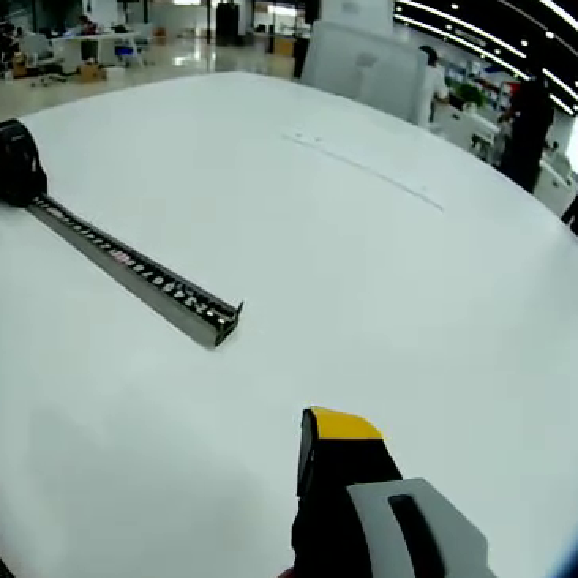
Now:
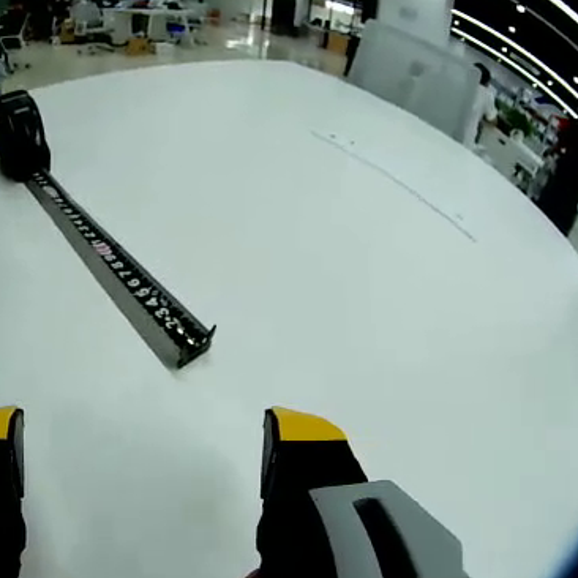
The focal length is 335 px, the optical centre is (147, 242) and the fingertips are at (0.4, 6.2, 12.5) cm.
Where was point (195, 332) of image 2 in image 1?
[224, 312]
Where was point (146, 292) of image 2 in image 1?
[171, 287]
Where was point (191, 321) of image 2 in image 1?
[218, 303]
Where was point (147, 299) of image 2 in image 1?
[174, 292]
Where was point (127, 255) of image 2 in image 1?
[144, 258]
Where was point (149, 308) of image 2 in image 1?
[178, 300]
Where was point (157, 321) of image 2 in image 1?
[189, 309]
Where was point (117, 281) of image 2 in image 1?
[142, 282]
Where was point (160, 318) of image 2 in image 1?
[190, 306]
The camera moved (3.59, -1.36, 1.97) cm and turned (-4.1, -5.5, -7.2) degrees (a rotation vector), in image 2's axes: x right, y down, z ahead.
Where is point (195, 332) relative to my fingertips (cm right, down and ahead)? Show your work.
Match in image 1: (224, 312)
Lens distortion: small
Without the rotation = (224, 312) rotated by (4.1, 5.5, 7.2) degrees = (249, 300)
Parallax in x = 249 - 195 = 54 px
Pixels from centre = 249 - 147 = 102 px
Depth = (focal length * move right - pixels from centre * move ahead) / parallax = (335 * 3.59 - 102 * 1.97) / 54 = (1202.65 - 200.94) / 54 = 1001.71 / 54 = 18.6 cm
Right of the camera = (x - centre x) * depth / focal length = (195 - 147) * 18.6 / 335 = 2.7 cm
Down from the camera = (y - centre y) * depth / focal length = (332 - 242) * 18.6 / 335 = 5.0 cm
From the fingertips = (right, down, depth) - fingertips = (2.7, 5.0, 18.6) - (0.4, 6.2, 12.5) = (2.3, -1.2, 6.1) cm
Would the fingertips close on that exact spot? no
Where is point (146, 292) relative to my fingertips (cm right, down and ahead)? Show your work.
Match in image 1: (171, 287)
Lens distortion: small
Without the rotation = (171, 287) rotated by (4.1, 5.5, 7.2) degrees = (199, 268)
Parallax in x = 199 - 146 = 53 px
Pixels from centre = 199 - 147 = 52 px
Depth = (focal length * move right - pixels from centre * move ahead) / parallax = (335 * 3.59 - 52 * 1.97) / 53 = (1202.65 - 102.44) / 53 = 1100.21 / 53 = 20.8 cm
Right of the camera = (x - centre x) * depth / focal length = (146 - 147) * 20.8 / 335 = -0.1 cm
Down from the camera = (y - centre y) * depth / focal length = (292 - 242) * 20.8 / 335 = 3.1 cm
From the fingertips = (right, down, depth) - fingertips = (-0.1, 3.1, 20.8) - (0.4, 6.2, 12.5) = (-0.5, -3.1, 8.3) cm
Would the fingertips close on that exact spot? no
